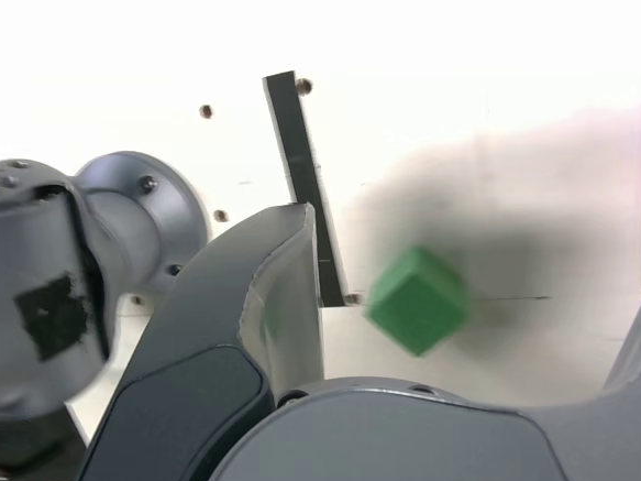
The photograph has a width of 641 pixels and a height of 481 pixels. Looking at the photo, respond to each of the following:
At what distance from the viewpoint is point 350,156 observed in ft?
0.816

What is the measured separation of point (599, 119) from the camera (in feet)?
0.697

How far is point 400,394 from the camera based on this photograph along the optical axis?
59mm

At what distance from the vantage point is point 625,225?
8.94 inches

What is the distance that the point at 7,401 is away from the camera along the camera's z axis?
19.3 cm

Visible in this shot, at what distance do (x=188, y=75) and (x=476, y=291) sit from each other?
0.707 ft

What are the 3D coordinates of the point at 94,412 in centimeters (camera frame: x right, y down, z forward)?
(-21.9, 16.6, 40.3)

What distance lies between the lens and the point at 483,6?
20.6 centimetres

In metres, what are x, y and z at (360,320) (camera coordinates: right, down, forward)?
(0.027, 0.054, 0.289)

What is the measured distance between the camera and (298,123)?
24.9 cm

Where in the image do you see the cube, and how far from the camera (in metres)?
[419, 298], 0.228 metres

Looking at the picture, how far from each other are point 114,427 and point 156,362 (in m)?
0.012

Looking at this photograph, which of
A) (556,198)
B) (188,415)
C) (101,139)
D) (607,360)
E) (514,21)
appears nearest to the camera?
(188,415)

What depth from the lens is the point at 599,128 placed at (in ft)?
0.701

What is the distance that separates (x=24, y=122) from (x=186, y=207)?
0.137 metres

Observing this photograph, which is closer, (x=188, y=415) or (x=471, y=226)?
(x=188, y=415)

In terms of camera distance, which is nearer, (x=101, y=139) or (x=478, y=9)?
(x=478, y=9)

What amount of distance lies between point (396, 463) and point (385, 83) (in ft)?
0.692
